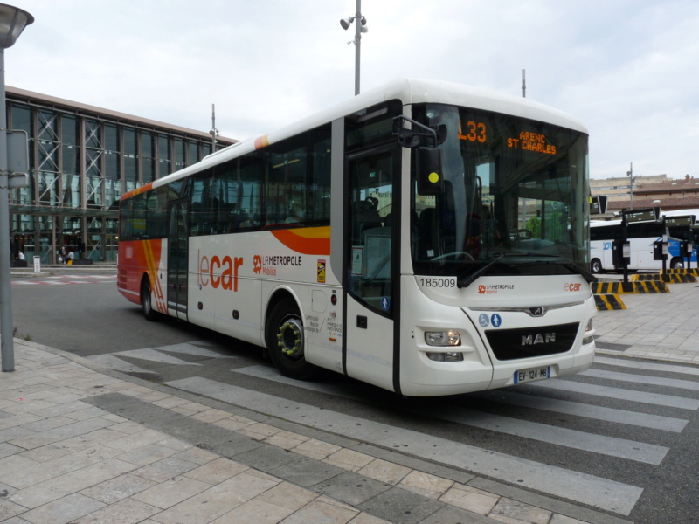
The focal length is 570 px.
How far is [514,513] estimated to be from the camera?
11.5 ft

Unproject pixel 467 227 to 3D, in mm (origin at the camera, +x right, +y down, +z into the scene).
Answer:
(1059, -311, 5176)

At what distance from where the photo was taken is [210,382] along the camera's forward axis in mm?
7137

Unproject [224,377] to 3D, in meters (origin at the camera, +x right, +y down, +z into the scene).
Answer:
(-1.63, 1.50, 7.45)

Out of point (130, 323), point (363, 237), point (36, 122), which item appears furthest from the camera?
point (36, 122)

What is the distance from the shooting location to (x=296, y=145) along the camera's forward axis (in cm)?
705

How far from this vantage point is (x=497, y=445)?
4.88m

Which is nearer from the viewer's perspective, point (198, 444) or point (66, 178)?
point (198, 444)

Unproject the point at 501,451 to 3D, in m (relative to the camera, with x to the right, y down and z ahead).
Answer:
(1.25, 1.56, 4.73)

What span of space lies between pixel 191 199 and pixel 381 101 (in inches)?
226

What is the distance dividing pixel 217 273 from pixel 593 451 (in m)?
6.28

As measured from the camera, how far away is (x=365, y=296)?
5.72 metres

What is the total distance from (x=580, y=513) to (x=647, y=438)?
1.88m

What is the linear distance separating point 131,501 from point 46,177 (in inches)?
1798

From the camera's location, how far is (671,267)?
111 ft

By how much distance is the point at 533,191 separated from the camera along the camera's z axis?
566 cm

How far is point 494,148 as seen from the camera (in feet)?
17.8

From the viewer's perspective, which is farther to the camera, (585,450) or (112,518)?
(585,450)

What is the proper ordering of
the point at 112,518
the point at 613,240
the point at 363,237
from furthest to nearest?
the point at 613,240 > the point at 363,237 > the point at 112,518

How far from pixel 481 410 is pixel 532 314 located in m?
1.21

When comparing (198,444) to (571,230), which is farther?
(571,230)

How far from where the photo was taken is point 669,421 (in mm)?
5559

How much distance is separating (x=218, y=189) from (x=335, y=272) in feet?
12.8
